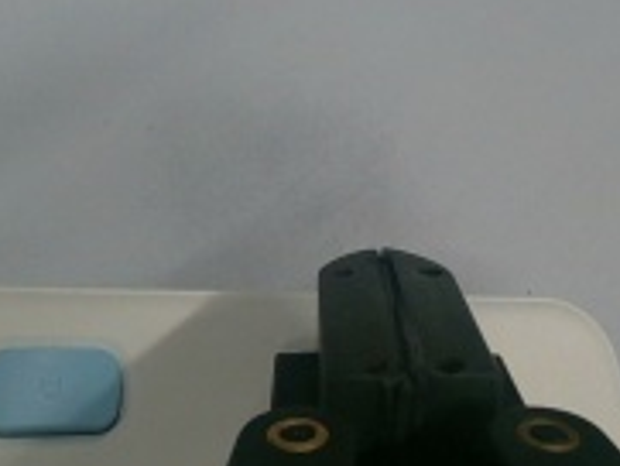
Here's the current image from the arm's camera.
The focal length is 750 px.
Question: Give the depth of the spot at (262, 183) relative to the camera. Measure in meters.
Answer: 0.160 meters

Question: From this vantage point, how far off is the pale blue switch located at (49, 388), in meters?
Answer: 0.099 meters

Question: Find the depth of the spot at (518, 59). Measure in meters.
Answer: 0.197 meters

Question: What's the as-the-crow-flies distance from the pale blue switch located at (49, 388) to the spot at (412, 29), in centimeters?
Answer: 13.2 centimeters

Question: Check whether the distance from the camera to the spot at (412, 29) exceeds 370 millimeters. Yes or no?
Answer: No

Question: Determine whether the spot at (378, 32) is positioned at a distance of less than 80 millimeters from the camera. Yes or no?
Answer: No

